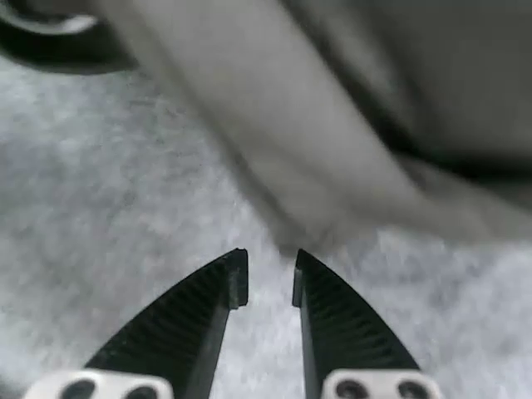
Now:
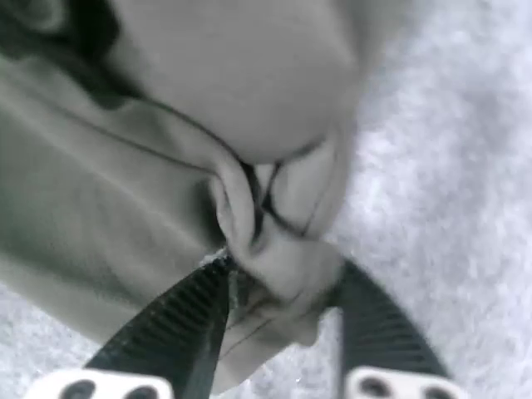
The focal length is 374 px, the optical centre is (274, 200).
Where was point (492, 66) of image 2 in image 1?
out of view
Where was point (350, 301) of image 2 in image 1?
on the gripper
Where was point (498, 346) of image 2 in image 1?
out of view
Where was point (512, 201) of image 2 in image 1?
out of view
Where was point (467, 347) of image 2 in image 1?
out of view
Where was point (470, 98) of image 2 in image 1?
out of view
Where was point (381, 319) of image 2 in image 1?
on the gripper
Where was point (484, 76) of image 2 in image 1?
out of view
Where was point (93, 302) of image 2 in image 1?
hidden
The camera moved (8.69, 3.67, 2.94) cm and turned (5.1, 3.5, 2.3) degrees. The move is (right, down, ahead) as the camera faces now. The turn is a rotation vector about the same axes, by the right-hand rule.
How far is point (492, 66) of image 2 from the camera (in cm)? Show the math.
Match in image 1: out of view, so can't triangulate
Estimated depth ≈ 11.5 cm
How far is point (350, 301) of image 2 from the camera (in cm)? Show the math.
Match in image 1: it moves with the camera, so can't triangulate
Estimated depth ≈ 10.4 cm
